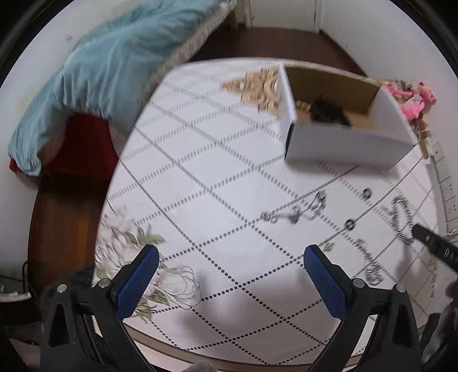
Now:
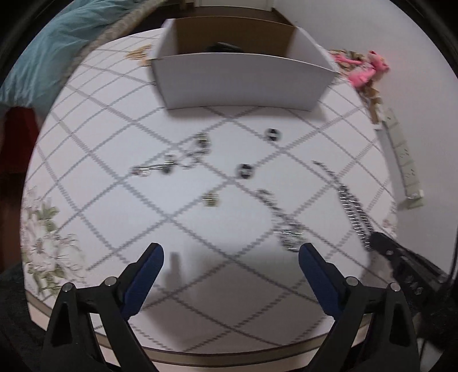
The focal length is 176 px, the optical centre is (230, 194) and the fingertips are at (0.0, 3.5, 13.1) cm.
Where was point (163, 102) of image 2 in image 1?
[284, 153]
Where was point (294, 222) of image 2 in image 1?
[376, 263]
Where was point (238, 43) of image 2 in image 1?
[334, 97]
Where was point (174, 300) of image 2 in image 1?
[286, 323]
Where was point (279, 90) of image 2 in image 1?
[375, 156]
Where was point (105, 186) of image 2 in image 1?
[233, 226]
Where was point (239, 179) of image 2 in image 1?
[346, 230]
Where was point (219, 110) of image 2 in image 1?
[332, 169]
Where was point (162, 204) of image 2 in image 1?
[288, 248]
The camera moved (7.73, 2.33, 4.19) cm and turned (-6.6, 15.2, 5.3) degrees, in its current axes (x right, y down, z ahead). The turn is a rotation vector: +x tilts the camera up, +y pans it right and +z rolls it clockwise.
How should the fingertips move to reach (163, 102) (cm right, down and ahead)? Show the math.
Match in image 1: (284, 153)
Lens distortion: too large to triangulate
Estimated depth ~ 15.5 cm
Right of the camera ~ -6.9 cm
Down from the camera ~ -9.6 cm
From the fingertips = (right, down, depth) - fingertips = (-6.9, -9.6, 15.5) - (0.0, 3.5, 13.1) = (-6.9, -13.1, 2.4) cm
Is that point where the fingertips would close? no
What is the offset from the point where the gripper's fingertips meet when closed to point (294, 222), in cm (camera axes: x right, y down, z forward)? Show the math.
Match in image 1: (376, 263)
Lens distortion: too large to triangulate
Estimated depth ~ 15.2 cm
Right of the camera ~ 5.8 cm
Down from the camera ~ 2.5 cm
From the fingertips = (right, down, depth) - fingertips = (5.8, 2.5, 15.2) - (0.0, 3.5, 13.1) = (5.8, -1.0, 2.1) cm
Is that point where the fingertips would close? no
